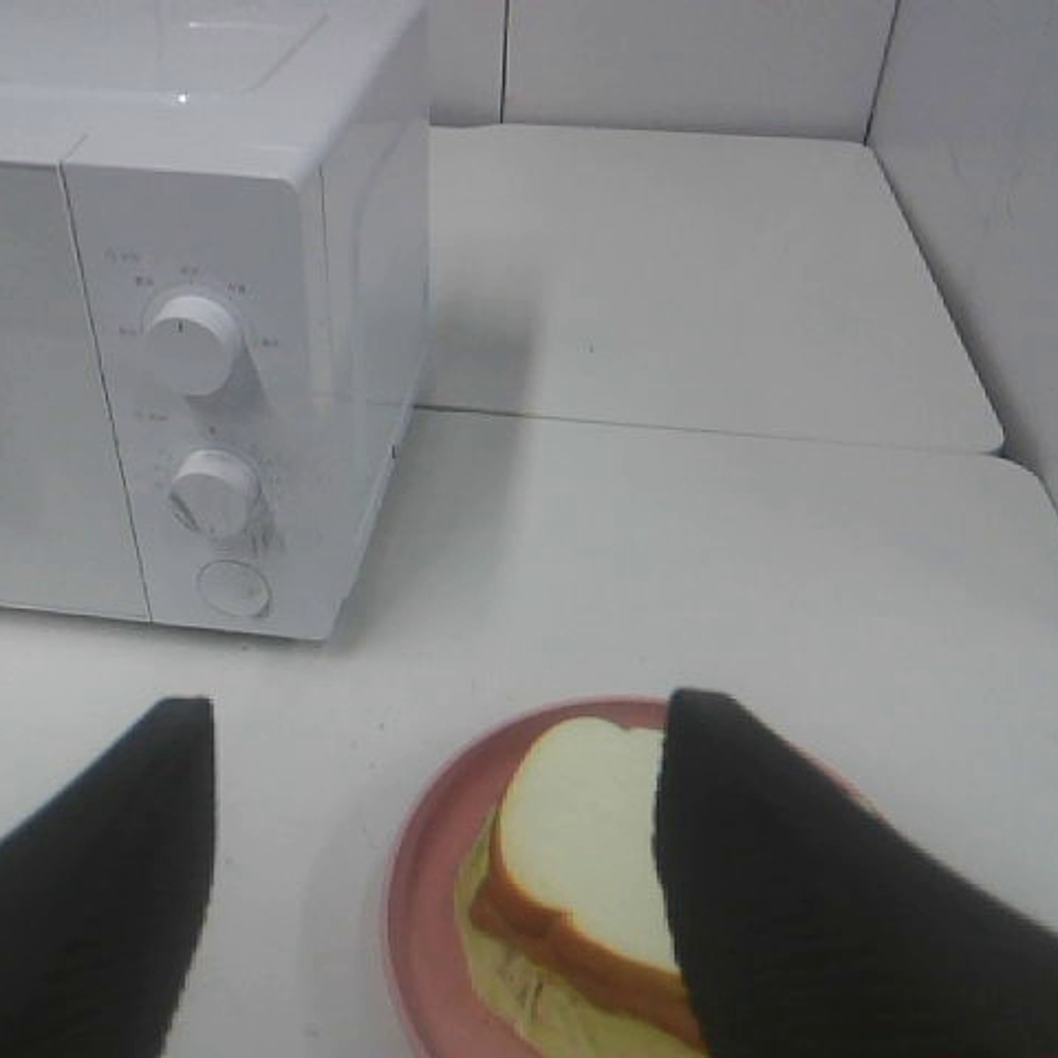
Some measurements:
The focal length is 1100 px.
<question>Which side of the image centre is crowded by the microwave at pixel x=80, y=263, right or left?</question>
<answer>left</answer>
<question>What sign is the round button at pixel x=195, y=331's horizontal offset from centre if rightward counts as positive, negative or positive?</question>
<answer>negative</answer>
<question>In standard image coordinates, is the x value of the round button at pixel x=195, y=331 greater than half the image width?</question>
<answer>no</answer>
